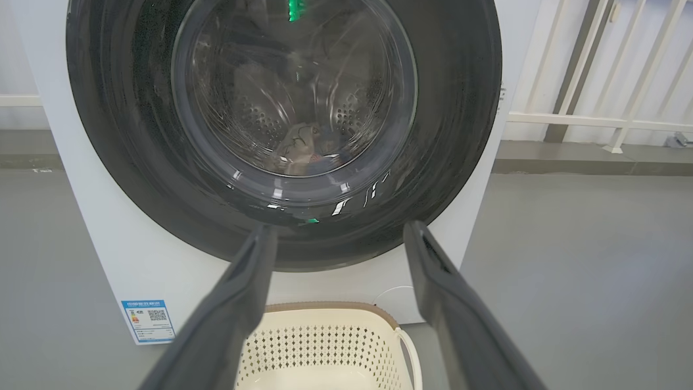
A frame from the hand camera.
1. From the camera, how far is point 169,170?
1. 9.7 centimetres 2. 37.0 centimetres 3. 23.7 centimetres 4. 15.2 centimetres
2
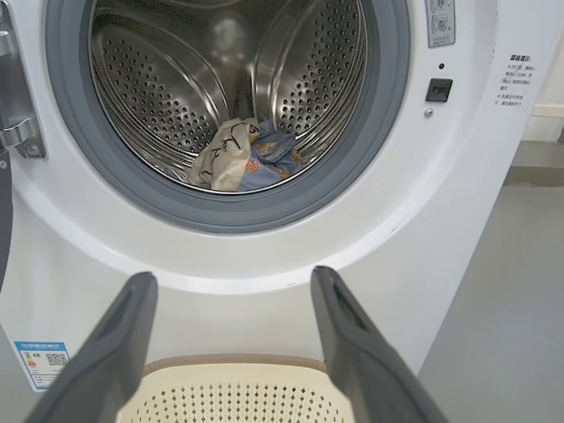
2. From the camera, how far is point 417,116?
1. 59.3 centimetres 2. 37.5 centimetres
2
